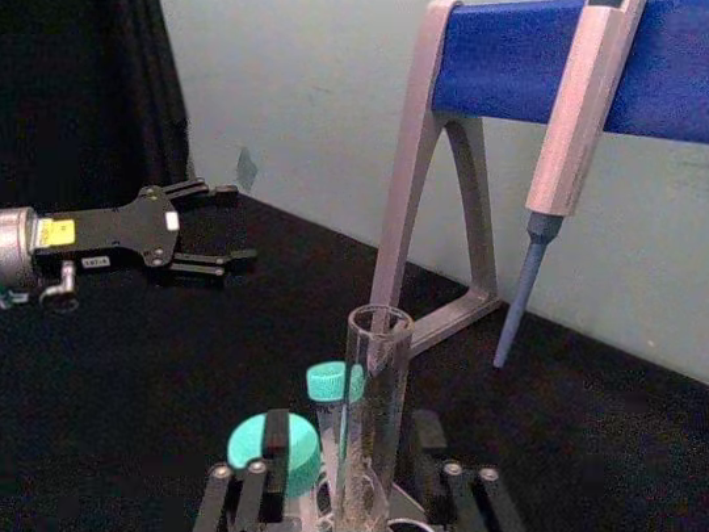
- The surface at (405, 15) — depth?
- 51cm from the camera.
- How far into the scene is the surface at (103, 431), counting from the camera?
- Estimated at 37cm.
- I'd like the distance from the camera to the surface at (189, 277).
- Somewhere near 35cm.
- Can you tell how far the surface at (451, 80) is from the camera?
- Its depth is about 35cm.
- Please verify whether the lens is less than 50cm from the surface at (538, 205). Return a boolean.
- True
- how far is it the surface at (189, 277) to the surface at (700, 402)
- About 38cm, straight-line.
